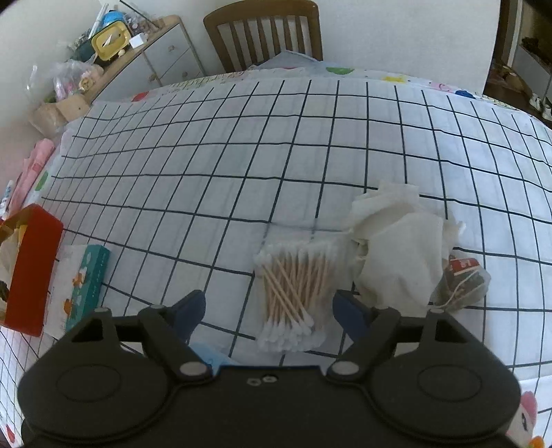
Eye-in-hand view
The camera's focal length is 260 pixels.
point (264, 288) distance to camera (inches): 7
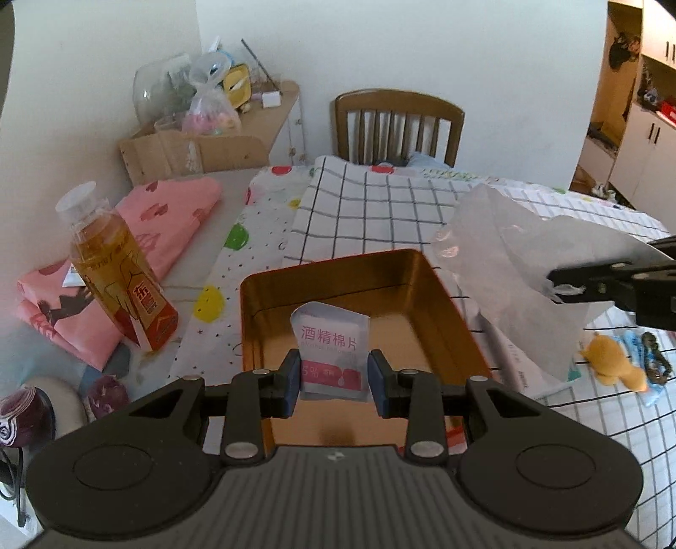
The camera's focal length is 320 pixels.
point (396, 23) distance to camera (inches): 32
